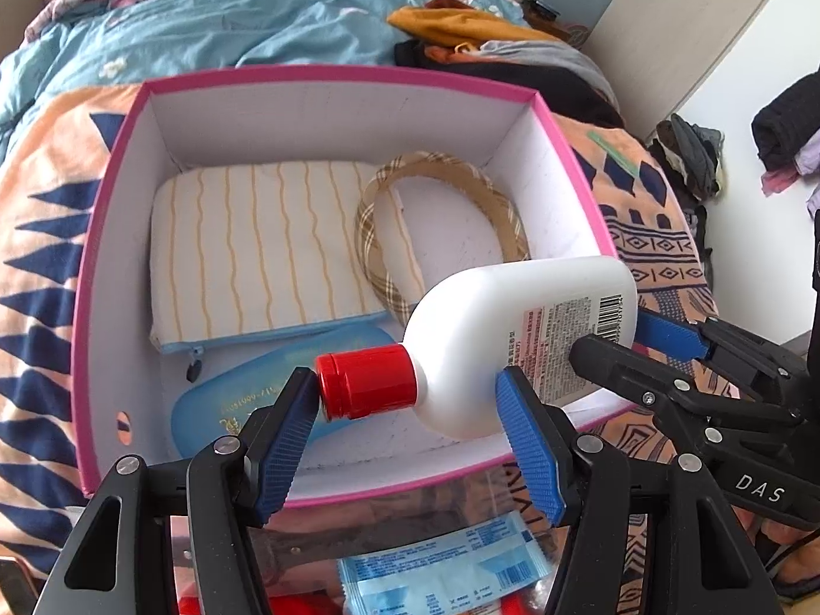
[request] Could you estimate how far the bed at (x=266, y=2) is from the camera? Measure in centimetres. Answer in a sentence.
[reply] The depth of the bed at (x=266, y=2) is 56.7 cm.
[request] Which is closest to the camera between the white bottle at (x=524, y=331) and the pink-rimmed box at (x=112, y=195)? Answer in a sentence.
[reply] Measured from the camera, the closer of the white bottle at (x=524, y=331) and the pink-rimmed box at (x=112, y=195) is the white bottle.
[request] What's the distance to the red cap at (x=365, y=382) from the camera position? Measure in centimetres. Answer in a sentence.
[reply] The red cap at (x=365, y=382) sits 10.9 cm from the camera.
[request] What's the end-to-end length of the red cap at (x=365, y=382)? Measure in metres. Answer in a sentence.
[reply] The estimate for the length of the red cap at (x=365, y=382) is 0.031 m.
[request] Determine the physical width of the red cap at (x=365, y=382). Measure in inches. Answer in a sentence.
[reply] The real-world width of the red cap at (x=365, y=382) is close to 0.8 in.
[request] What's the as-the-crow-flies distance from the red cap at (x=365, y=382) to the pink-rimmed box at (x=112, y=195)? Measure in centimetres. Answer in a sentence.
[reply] In the real scene, the red cap at (x=365, y=382) and the pink-rimmed box at (x=112, y=195) are separated by 17.1 cm, point to point.
